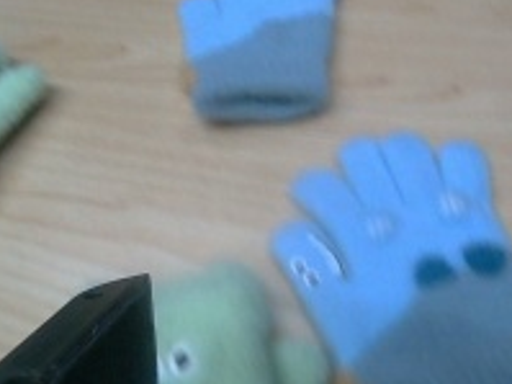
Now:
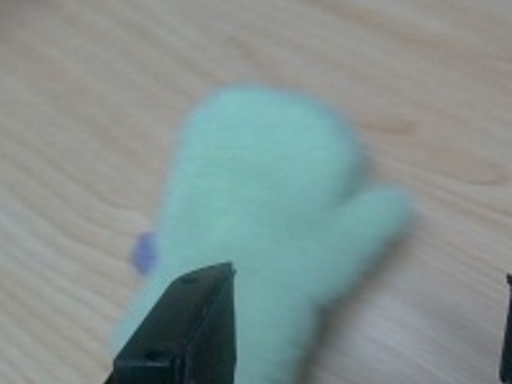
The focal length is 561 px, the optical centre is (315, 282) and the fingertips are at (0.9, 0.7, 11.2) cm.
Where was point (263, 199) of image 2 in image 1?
out of view
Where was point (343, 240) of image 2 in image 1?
out of view
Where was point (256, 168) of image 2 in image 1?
out of view
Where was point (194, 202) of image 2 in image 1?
out of view
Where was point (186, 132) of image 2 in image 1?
out of view
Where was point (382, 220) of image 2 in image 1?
[20, 85]
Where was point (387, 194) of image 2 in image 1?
[23, 69]
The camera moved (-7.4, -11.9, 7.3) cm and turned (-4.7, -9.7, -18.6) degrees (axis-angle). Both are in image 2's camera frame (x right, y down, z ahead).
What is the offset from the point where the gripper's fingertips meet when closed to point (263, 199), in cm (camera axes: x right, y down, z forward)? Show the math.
Match in image 1: out of view, so can't triangulate
Estimated depth ≈ 18.4 cm
Right of the camera = (x - centre x) * depth / focal length = (263 - 315) * 18.4 / 561 = -1.7 cm
Down from the camera = (y - centre y) * depth / focal length = (199 - 282) * 18.4 / 561 = -2.7 cm
From the fingertips = (right, down, depth) - fingertips = (-1.7, -2.7, 18.4) - (0.9, 0.7, 11.2) = (-2.6, -3.4, 7.2) cm
If I closed now, would that point be between the fingertips? no
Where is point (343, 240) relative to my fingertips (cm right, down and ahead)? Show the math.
Match in image 1: out of view, so can't triangulate
Estimated depth ≈ 17.9 cm
Right of the camera = (x - centre x) * depth / focal length = (343 - 315) * 17.9 / 561 = 0.9 cm
Down from the camera = (y - centre y) * depth / focal length = (240 - 282) * 17.9 / 561 = -1.3 cm
From the fingertips = (right, down, depth) - fingertips = (0.9, -1.3, 17.9) - (0.9, 0.7, 11.2) = (0.0, -2.0, 6.7) cm
If I closed now, would that point be between the fingertips? no
